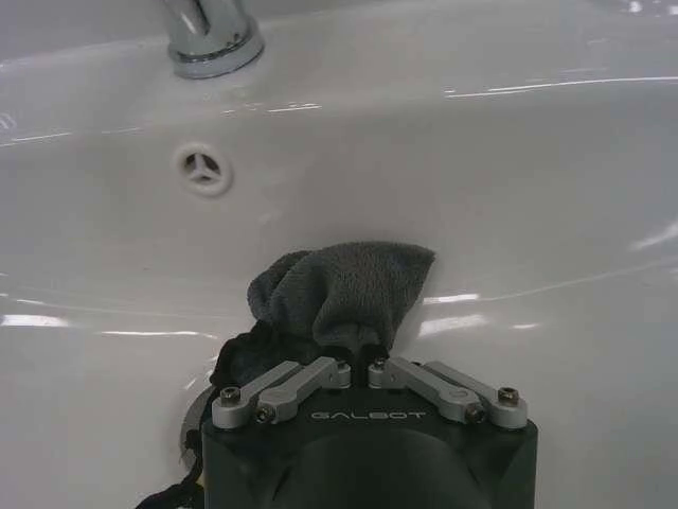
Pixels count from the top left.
If you stretched a string from point (136,459) straight to the towel at (343,297), how long would it be (cm)?
Answer: 15.4 cm
Estimate the depth separation of point (185,323) relative to the towel at (343,297). Answer in cm.
Answer: 7.9 cm
Tell me the distance from the camera to point (608,340). Answer in cm.
Answer: 21.6 cm
Can you tell how far point (443,294) is from the camera (cm)?
Answer: 23.5 cm
Tell me: point (32,314) or point (465,93), which is nearer the camera?
Answer: point (465,93)
